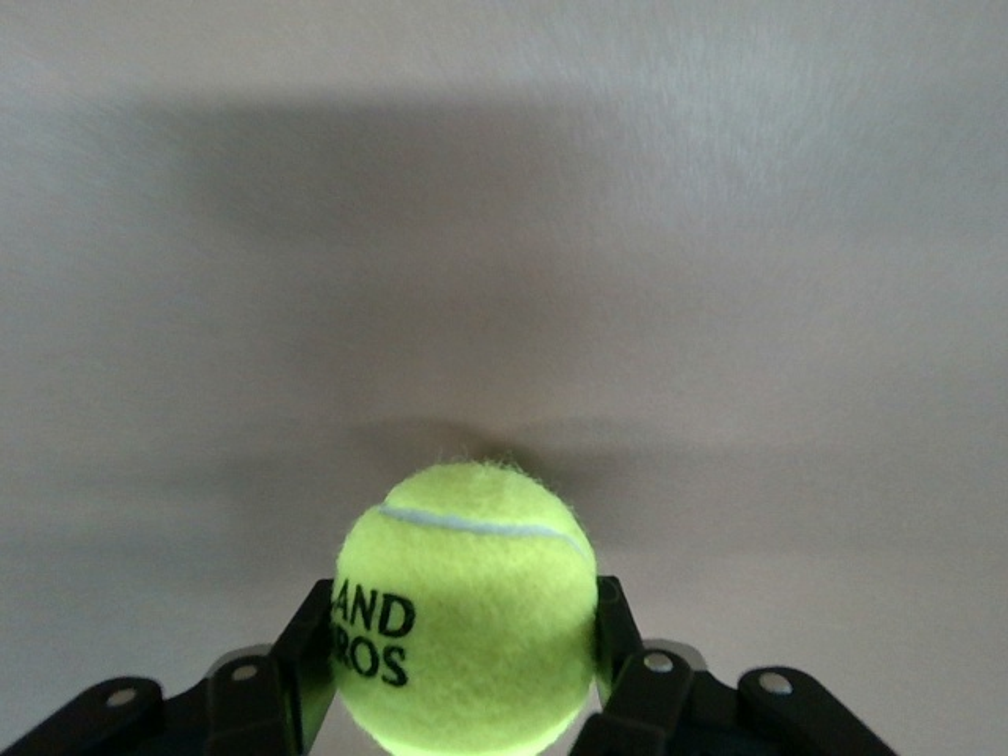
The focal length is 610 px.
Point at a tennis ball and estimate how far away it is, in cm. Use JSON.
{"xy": [463, 589], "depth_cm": 12.1}
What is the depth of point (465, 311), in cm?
15.7
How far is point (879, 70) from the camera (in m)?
0.135
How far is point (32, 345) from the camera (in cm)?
16.3
